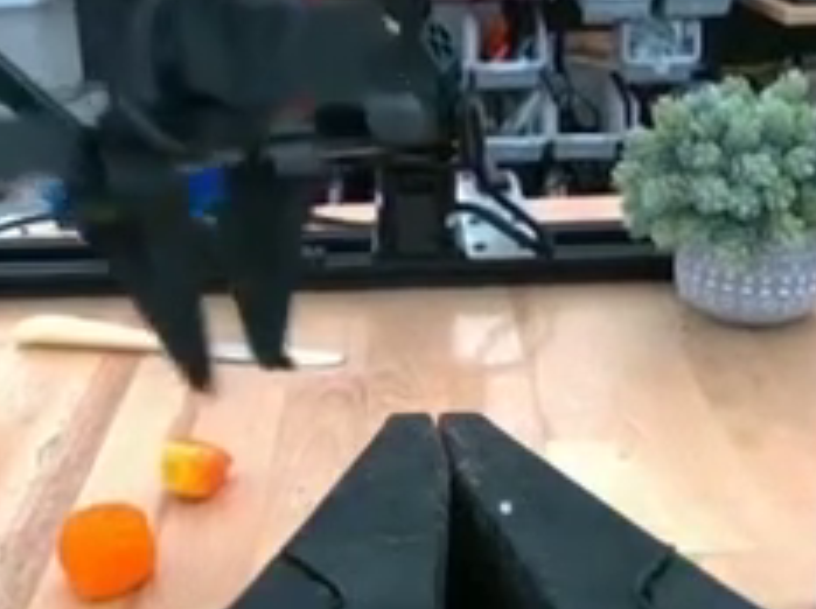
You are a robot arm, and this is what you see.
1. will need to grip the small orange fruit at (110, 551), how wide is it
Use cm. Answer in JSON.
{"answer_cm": 4.0}
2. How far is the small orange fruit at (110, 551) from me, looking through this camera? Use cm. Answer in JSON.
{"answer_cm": 48.2}
